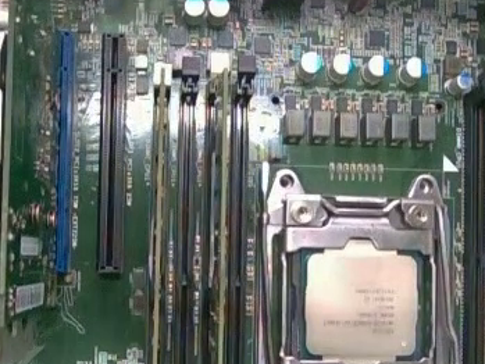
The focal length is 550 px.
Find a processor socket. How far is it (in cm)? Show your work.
Pixel: (357, 338)
Opposite edges: (257, 300), (452, 300)
Span in the image = 452 - 257 = 195 px
Physical span: about 7.6 cm
Depth = focal length * physical span / span in the image = 550 * 7.6 / 195 = 21.4 cm
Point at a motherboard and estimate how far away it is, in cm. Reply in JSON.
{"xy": [113, 192], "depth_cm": 21.0}
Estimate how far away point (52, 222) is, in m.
0.187
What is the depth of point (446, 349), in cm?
21.3
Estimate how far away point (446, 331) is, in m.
0.213
